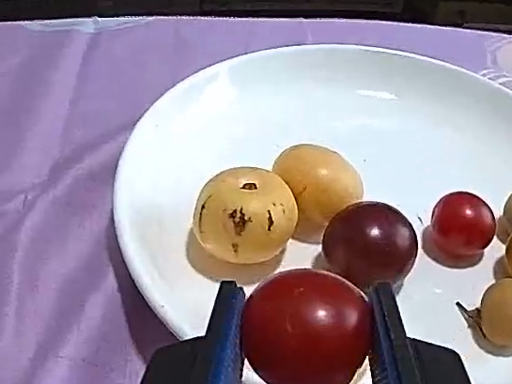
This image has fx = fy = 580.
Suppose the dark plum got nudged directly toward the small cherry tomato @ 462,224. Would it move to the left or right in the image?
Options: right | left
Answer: right
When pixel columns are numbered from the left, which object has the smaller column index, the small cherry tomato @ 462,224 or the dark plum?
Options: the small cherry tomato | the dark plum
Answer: the dark plum
